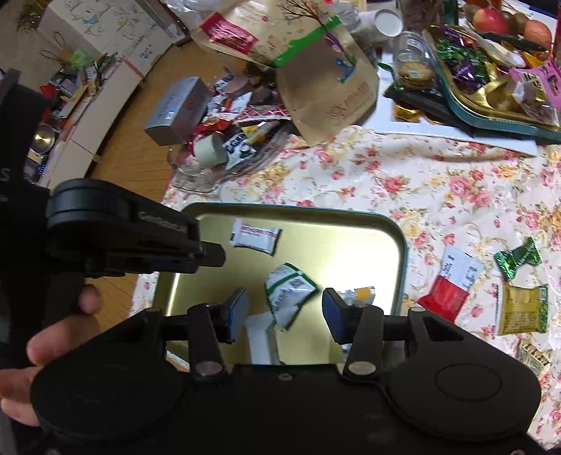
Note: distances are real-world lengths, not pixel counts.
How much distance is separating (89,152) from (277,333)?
1.793m

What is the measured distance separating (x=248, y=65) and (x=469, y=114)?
36.3 centimetres

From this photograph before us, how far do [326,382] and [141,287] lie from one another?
40.9cm

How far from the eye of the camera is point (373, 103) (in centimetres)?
31.6

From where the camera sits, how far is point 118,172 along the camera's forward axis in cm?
121.3

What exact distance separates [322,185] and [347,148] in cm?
5.5

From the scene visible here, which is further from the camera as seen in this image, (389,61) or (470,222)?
(389,61)

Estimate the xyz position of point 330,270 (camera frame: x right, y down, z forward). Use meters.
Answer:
(0.046, 0.043, 0.277)

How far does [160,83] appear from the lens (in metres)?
1.471

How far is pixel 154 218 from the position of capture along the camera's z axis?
0.345ft

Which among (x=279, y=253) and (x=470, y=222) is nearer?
(x=470, y=222)

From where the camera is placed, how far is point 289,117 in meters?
0.324

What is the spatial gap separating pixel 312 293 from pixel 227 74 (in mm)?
457

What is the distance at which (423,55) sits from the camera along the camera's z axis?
10.94 inches

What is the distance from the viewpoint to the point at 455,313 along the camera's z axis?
205 mm

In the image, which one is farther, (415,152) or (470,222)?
(415,152)

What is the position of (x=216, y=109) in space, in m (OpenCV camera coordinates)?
(-0.131, -0.225, 0.437)

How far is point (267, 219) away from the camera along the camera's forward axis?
1.071ft

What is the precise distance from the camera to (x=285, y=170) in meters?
0.321

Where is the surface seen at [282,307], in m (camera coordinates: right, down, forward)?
(-0.004, 0.078, 0.257)

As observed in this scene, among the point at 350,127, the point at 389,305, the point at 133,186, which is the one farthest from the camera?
the point at 133,186

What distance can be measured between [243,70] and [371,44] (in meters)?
0.231

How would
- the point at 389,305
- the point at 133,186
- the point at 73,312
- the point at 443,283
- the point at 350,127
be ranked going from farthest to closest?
the point at 133,186 > the point at 350,127 > the point at 389,305 > the point at 443,283 > the point at 73,312
